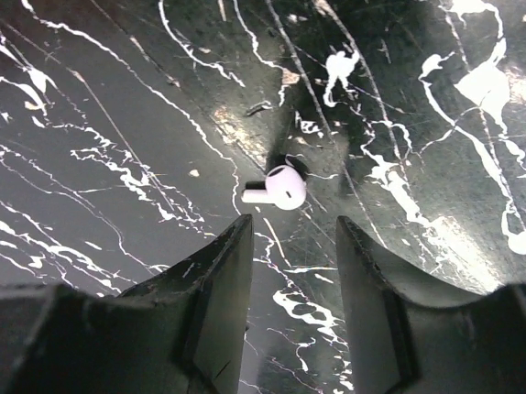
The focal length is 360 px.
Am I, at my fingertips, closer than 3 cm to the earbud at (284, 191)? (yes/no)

Yes

